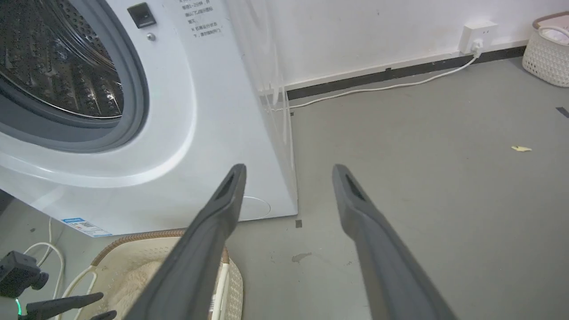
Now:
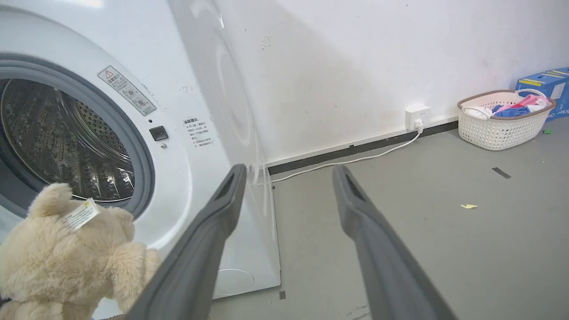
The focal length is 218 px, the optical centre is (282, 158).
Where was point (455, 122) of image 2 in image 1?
[521, 47]
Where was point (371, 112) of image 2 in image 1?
[422, 25]
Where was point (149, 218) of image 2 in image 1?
[149, 138]
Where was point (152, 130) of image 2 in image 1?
[131, 10]
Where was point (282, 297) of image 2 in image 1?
[298, 225]
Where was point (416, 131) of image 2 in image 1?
[471, 55]
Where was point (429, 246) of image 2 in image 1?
[467, 188]
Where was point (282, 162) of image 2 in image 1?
[304, 85]
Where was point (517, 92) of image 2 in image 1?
out of view
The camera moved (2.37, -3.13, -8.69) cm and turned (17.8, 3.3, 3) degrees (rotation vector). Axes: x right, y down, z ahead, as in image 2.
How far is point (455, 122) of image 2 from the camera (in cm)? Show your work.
Match in image 1: (521, 47)
Lens distortion: too large to triangulate
Depth ≈ 96.9 cm
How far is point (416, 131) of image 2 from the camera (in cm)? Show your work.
Match in image 1: (471, 55)
Lens distortion: too large to triangulate
Depth ≈ 95.5 cm
